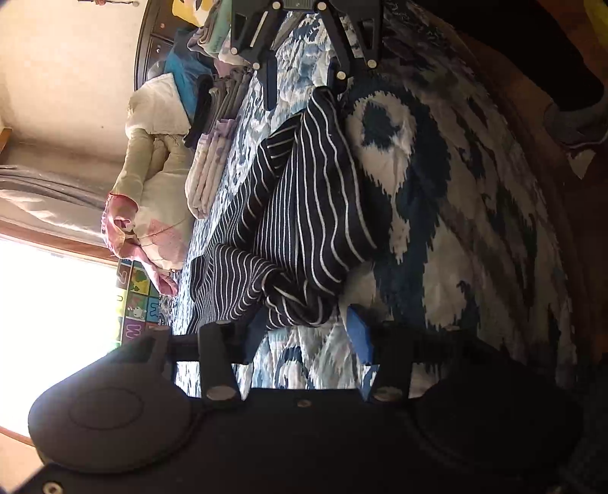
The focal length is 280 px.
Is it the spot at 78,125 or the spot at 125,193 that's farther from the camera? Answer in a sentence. Comparing the spot at 78,125 with the spot at 125,193, the object at greater depth is the spot at 78,125.
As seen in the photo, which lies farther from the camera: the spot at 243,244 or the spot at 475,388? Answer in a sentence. Looking at the spot at 243,244 and the spot at 475,388, the one further back is the spot at 243,244.
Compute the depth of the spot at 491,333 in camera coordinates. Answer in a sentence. In this image, the depth of the spot at 491,333 is roughly 111 mm.
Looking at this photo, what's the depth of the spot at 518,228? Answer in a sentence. The picture puts the spot at 518,228 at a depth of 145 mm.
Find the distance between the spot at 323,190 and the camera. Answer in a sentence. The range from the camera to the spot at 323,190 is 179 mm.
